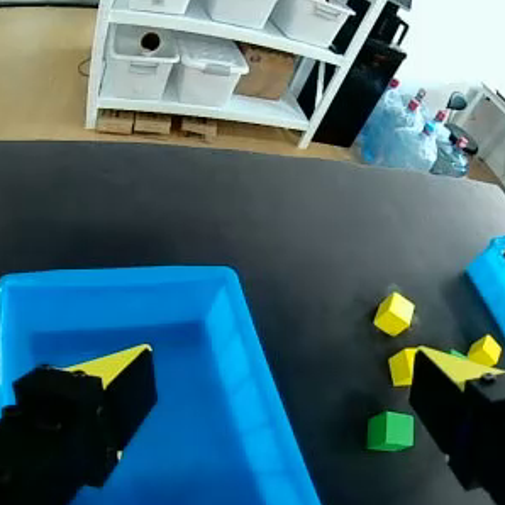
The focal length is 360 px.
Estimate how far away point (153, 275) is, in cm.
23.0
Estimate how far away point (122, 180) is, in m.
0.356
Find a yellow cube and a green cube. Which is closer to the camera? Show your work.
Yellow cube: at (392, 321), depth ≈ 35.2 cm
Green cube: at (388, 427), depth ≈ 25.6 cm
Comparison: 25.6 < 35.2
Answer: green cube
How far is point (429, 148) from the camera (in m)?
1.704
